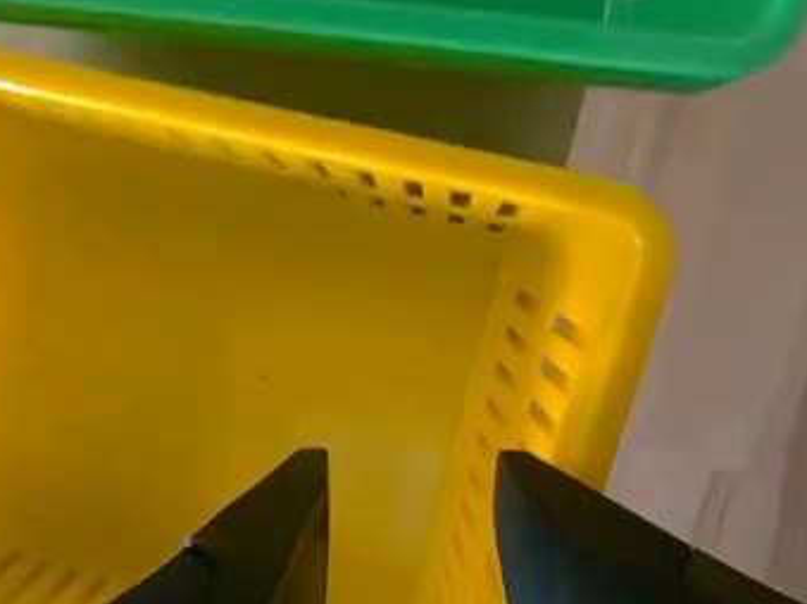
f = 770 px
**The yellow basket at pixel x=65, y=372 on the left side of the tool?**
Yes

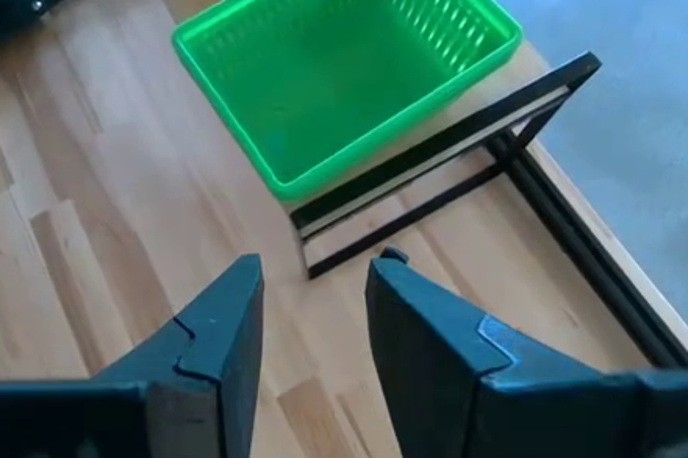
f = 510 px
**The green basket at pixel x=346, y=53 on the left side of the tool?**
No

